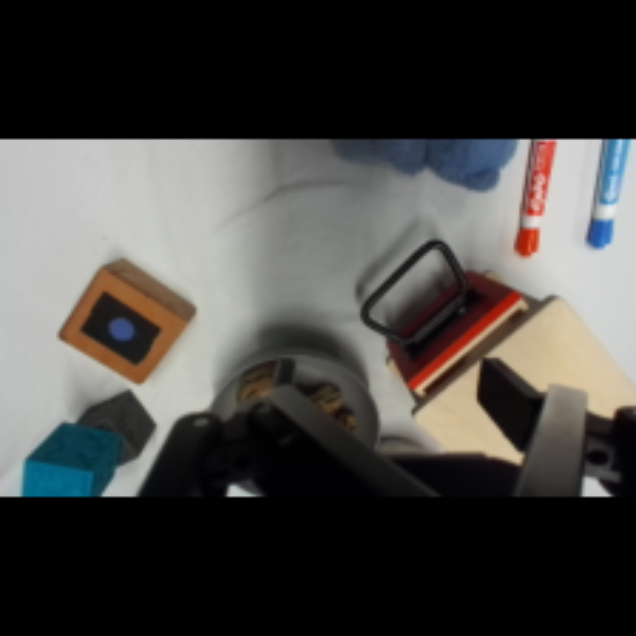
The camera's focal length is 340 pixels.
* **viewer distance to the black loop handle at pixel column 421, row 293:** 378 millimeters.
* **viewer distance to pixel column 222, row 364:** 391 millimeters.
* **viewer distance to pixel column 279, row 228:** 346 millimeters.
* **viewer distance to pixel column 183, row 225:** 339 millimeters.
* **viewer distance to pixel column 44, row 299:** 354 millimeters.
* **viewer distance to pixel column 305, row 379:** 399 millimeters.
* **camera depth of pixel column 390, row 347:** 378 millimeters.
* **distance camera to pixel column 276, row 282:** 364 millimeters.
